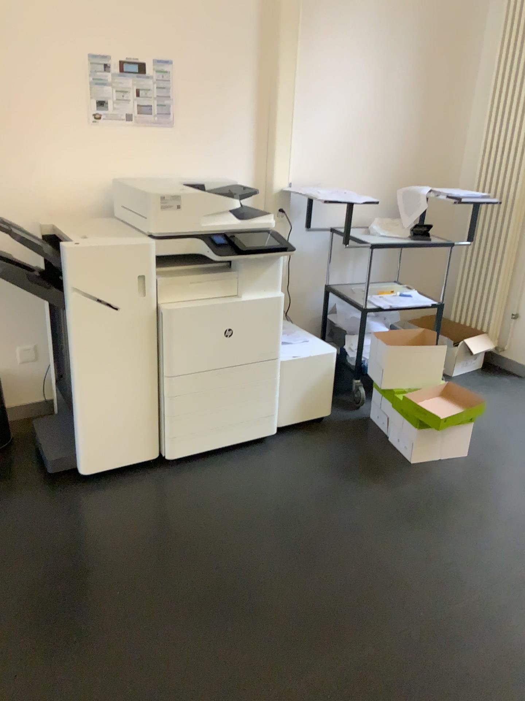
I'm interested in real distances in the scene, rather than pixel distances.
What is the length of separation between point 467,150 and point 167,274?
2.35 meters

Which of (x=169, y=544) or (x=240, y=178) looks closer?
(x=169, y=544)

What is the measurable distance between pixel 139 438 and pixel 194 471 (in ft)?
0.93

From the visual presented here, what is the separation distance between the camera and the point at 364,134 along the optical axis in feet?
11.4

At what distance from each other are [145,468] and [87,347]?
644 millimetres

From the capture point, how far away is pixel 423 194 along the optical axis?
11.2 ft

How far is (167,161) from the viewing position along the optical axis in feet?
9.61

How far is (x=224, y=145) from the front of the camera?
307cm

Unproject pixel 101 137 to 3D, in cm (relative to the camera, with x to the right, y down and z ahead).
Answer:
(-75, -96, 273)

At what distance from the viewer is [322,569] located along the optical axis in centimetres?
206

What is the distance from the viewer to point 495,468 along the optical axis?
8.93 ft

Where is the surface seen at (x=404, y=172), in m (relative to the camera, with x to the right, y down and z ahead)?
(0.92, -1.09, 3.75)

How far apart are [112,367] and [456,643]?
5.11 ft

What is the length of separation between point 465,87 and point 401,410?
2243 millimetres

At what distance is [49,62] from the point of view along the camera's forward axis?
8.28ft

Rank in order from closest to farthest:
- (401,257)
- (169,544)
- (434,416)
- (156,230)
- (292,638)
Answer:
1. (292,638)
2. (169,544)
3. (156,230)
4. (434,416)
5. (401,257)

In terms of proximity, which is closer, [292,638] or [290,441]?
[292,638]

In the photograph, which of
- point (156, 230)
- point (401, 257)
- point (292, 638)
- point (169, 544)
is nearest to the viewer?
point (292, 638)

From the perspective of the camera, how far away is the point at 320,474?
104 inches

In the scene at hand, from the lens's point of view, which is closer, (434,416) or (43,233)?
(43,233)

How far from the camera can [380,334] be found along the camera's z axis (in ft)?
10.2

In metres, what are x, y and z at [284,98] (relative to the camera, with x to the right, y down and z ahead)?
(0.12, -1.29, 3.10)

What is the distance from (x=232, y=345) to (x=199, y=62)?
1.42 meters
